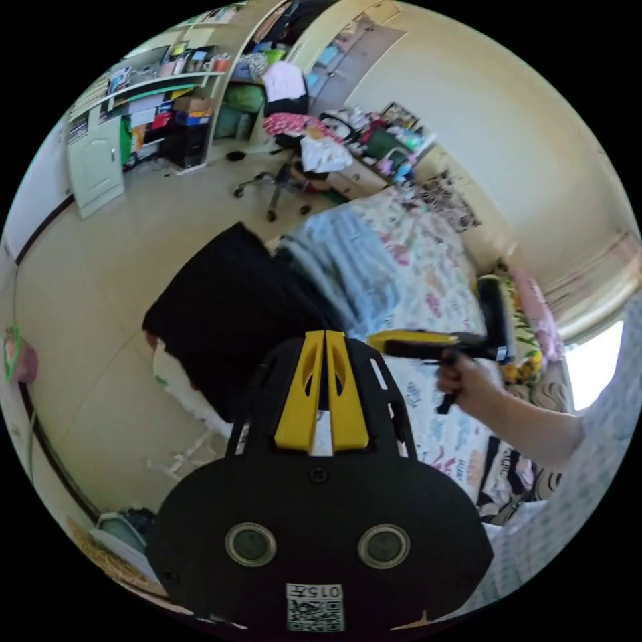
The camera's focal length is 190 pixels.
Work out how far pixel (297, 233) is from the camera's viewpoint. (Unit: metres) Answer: 0.40 metres
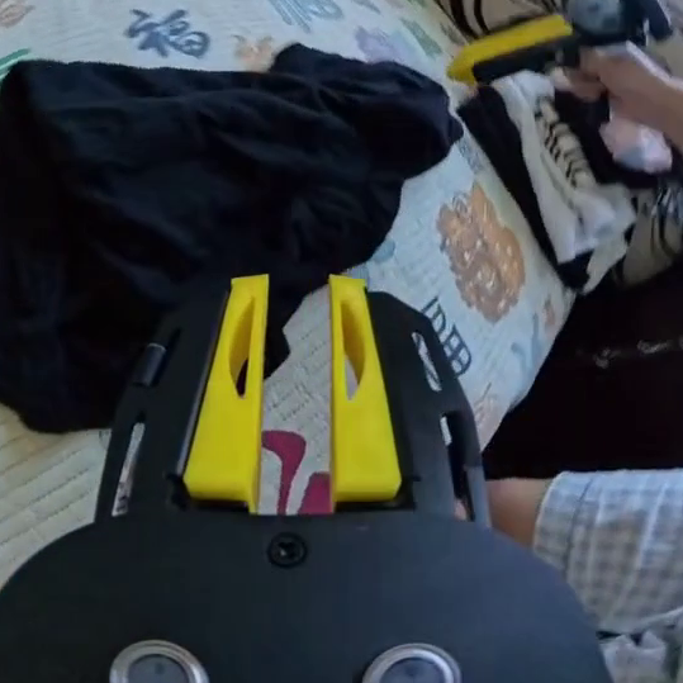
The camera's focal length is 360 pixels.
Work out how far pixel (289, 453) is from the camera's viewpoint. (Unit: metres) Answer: 0.27 metres
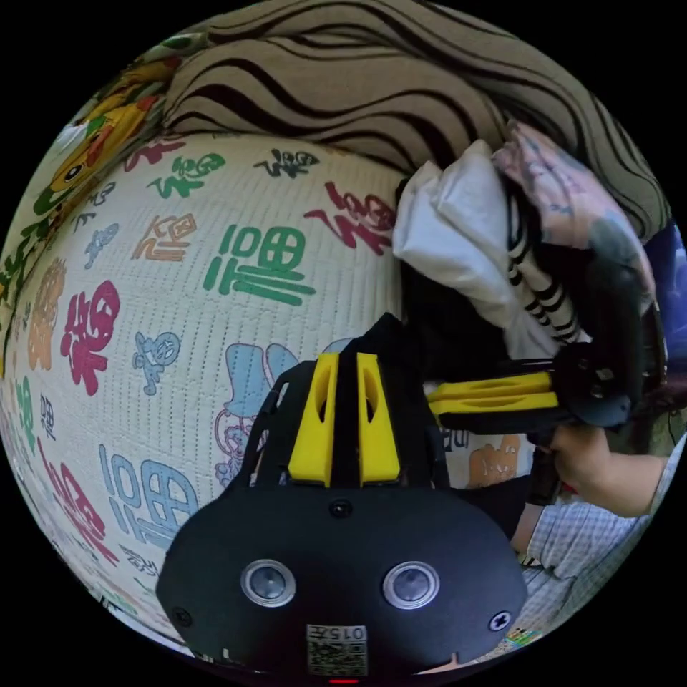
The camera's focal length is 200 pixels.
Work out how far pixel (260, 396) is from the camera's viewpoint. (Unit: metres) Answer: 0.16 metres
